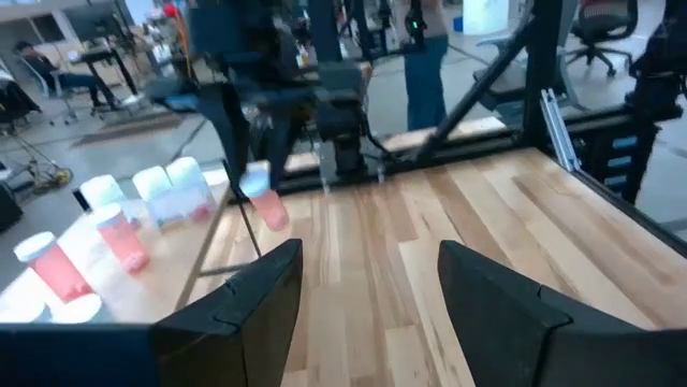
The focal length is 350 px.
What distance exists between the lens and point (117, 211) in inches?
12.16

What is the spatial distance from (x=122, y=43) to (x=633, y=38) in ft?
19.276

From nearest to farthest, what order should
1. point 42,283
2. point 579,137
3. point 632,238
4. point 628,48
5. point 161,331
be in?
point 161,331 → point 42,283 → point 632,238 → point 579,137 → point 628,48

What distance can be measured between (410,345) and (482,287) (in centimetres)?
32.9

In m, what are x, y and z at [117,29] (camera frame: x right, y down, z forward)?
(-2.891, -2.110, 4.359)

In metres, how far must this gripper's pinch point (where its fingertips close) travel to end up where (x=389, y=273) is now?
0.376

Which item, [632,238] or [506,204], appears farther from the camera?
[506,204]

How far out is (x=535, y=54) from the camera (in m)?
0.600

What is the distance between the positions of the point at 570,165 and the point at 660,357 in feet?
2.179

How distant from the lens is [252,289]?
0.071 meters

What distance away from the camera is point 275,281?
0.075 m

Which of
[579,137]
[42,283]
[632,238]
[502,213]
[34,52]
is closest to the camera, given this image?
[42,283]

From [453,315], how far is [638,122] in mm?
806

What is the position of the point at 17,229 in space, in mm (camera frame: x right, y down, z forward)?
(-2589, 262, 2718)

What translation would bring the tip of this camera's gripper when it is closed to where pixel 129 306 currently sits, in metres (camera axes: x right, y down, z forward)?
(-0.191, 0.073, 0.179)

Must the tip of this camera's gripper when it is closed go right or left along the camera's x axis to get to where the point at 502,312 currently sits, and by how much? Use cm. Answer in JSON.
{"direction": "right", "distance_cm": 2.3}

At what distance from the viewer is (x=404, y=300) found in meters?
0.429

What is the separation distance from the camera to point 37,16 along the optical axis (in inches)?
162.46

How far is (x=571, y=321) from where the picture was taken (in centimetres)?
6.0

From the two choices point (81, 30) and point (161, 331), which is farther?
point (81, 30)

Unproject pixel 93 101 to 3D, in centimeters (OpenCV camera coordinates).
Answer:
(-347.4, -130.6, 474.9)

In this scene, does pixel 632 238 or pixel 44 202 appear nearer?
pixel 632 238

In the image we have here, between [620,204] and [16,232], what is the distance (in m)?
3.667

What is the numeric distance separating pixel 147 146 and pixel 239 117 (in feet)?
13.121

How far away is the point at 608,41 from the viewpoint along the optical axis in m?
3.305

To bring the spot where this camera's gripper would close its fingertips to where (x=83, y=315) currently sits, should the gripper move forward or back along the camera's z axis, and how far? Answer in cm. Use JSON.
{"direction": "forward", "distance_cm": 9.0}

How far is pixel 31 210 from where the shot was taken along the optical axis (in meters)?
2.980
